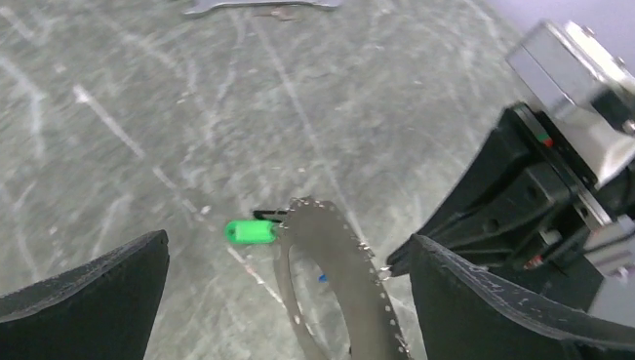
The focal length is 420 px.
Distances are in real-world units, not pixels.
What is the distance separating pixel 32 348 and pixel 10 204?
335mm

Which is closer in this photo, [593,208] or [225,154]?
[593,208]

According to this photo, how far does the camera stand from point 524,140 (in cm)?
22.7

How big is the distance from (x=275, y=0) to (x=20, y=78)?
300 millimetres

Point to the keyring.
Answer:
(336, 298)

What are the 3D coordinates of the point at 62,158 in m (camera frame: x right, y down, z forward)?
(-0.228, -0.019, 0.368)

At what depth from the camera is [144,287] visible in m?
0.126

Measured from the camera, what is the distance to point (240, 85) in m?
0.468

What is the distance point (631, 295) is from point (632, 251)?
0.214ft

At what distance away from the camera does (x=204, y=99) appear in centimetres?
44.5

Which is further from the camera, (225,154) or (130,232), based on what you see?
(225,154)

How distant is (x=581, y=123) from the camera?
21.0 cm

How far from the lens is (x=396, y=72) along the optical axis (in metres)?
0.560

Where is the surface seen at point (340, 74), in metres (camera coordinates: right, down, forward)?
(0.028, -0.130, 0.526)

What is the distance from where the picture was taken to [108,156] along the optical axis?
1.257 feet

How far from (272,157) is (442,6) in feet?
1.321

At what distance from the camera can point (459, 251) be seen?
0.270 meters

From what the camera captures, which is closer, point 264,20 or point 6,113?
point 6,113
